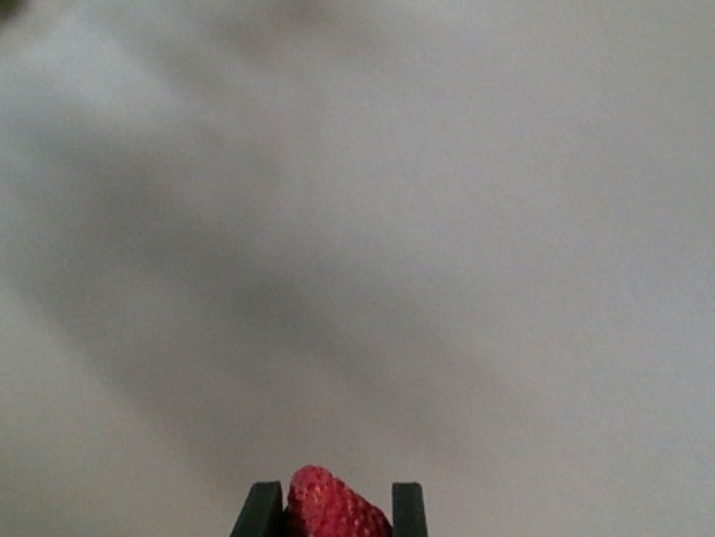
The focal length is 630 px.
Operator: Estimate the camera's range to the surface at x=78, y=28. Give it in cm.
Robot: 42.0
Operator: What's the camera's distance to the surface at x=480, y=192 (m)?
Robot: 0.320
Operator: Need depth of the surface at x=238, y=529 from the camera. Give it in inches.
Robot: 5.3
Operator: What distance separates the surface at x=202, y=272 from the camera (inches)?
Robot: 14.4
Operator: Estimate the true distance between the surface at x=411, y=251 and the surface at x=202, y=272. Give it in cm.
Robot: 12.4
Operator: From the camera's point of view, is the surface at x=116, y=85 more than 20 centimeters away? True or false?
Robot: true
